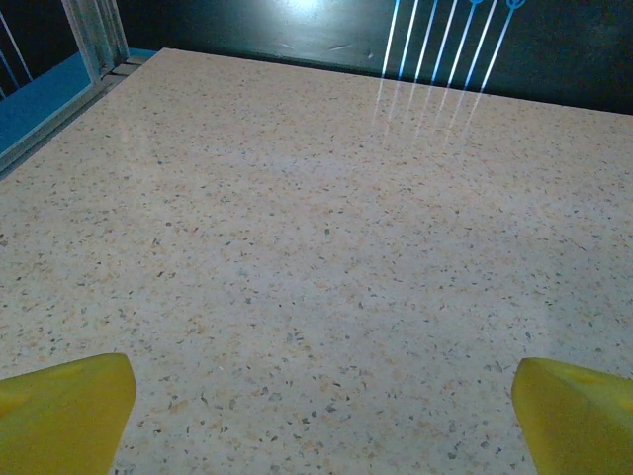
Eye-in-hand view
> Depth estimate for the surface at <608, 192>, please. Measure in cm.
30.0 cm
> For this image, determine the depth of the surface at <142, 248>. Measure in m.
0.225 m
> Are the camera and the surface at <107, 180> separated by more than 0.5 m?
nope
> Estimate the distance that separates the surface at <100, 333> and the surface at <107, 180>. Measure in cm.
12.4 cm
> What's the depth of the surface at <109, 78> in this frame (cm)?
40.7 cm
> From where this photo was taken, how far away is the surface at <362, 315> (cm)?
20.4 cm
